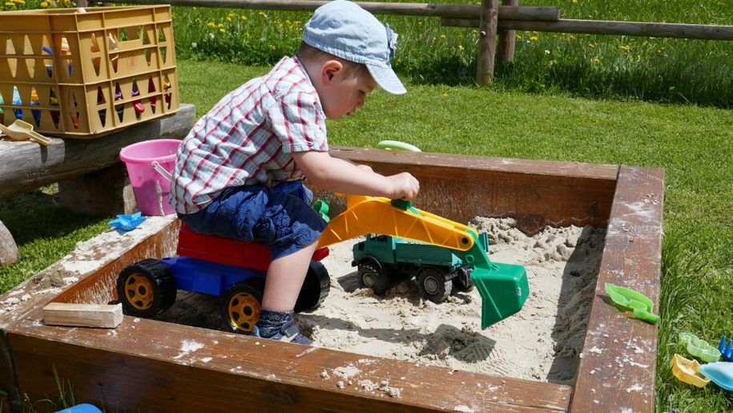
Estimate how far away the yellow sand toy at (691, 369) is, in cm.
207.4
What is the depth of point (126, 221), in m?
2.536
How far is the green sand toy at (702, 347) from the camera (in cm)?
219.8
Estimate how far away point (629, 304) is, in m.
1.753
